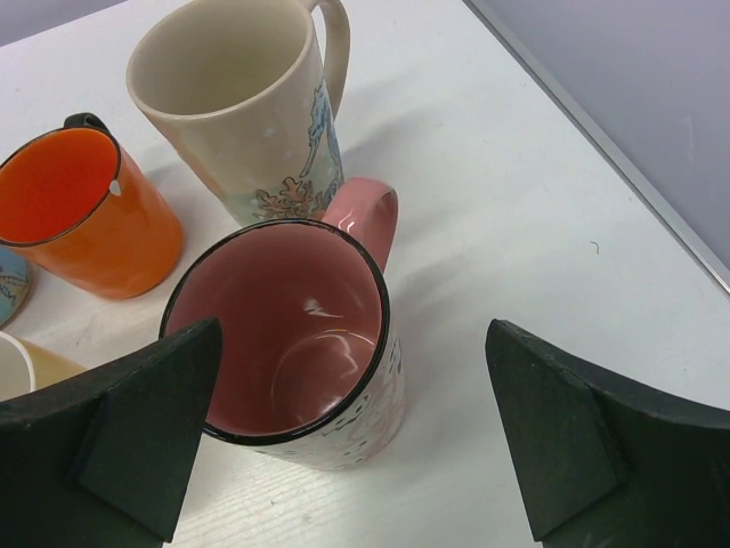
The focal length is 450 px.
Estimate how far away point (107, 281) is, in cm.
28.6
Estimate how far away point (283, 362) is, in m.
0.25
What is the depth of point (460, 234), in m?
0.29
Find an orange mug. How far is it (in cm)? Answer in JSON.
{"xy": [57, 171], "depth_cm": 29.6}
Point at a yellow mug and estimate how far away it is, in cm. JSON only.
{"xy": [31, 368], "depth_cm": 17.9}
